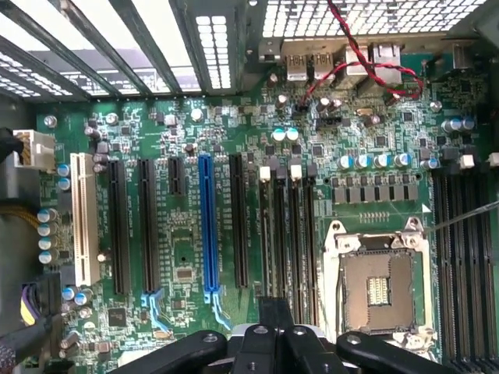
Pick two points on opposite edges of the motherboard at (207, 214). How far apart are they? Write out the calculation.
Actual size ≈ 28.1 cm
Endpoints: (42, 221), (451, 206)
Apparent size = sqrt((451 - 42)^2 + (221 - 206)^2) = 409 px
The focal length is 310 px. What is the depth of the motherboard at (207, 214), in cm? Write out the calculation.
Distance from the camera = focal length * actual size / apparent size = 310 * 28.1 / 409 = 21.3 cm
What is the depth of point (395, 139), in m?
0.217
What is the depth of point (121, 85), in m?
0.190
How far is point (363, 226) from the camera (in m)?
0.216
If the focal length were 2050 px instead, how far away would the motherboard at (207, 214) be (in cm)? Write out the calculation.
Distance from the camera = focal length * actual size / apparent size = 2050 * 28.1 / 409 = 140.8 cm
